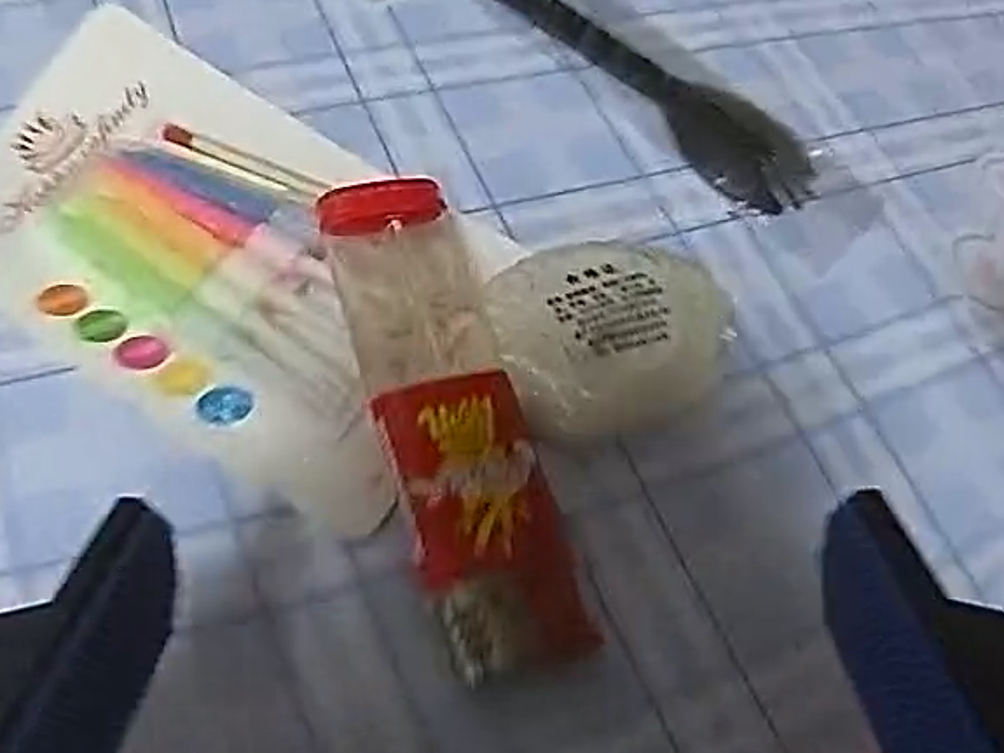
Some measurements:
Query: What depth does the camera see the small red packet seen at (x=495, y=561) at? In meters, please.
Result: 0.153
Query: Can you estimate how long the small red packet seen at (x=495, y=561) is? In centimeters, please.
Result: 4.6
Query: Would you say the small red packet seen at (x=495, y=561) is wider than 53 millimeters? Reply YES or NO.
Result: NO.
